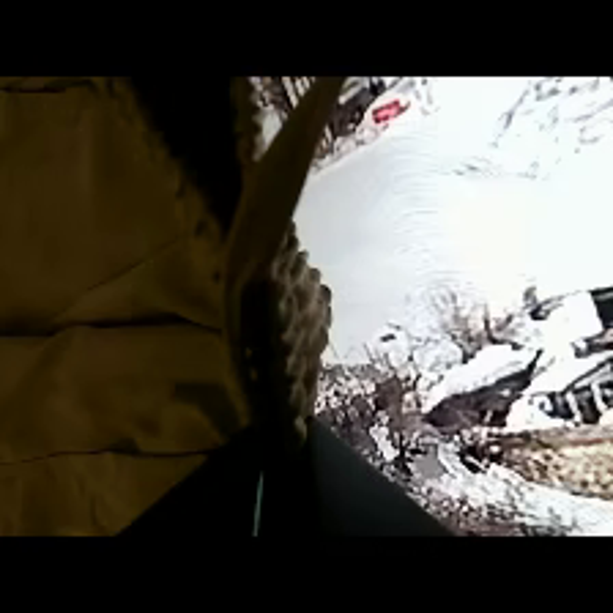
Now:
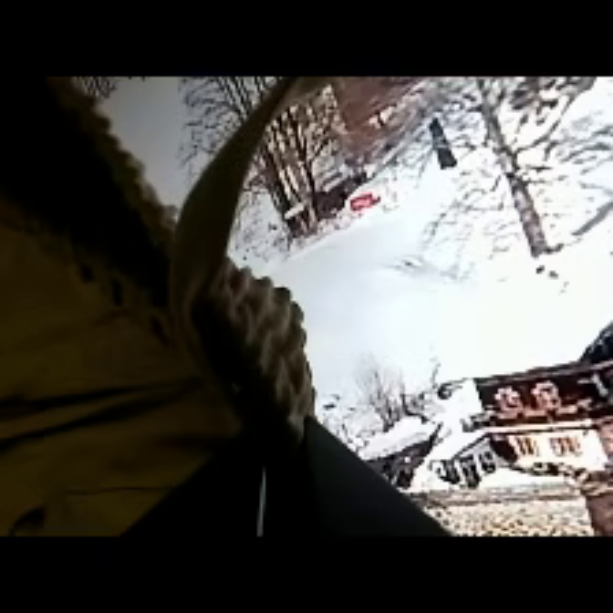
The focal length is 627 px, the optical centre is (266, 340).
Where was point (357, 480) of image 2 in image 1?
on the gripper
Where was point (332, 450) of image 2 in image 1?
on the gripper
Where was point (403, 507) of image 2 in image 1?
on the gripper
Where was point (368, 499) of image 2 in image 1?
on the gripper
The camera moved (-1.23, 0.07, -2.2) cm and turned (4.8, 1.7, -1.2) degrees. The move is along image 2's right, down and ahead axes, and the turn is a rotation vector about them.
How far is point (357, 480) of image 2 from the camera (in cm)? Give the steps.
Same point in image 1: it moves with the camera, so can't triangulate
Estimated depth ≈ 14.5 cm
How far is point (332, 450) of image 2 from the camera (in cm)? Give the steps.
Same point in image 1: it moves with the camera, so can't triangulate
Estimated depth ≈ 16.4 cm
